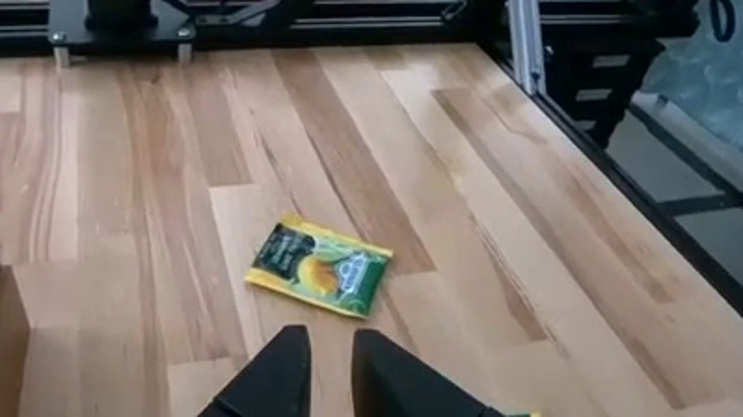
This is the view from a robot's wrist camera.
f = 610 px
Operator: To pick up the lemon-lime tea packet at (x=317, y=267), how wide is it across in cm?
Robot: I'd estimate 7.6 centimeters.
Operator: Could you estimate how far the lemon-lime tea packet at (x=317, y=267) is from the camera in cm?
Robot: 37.4 centimeters or so.
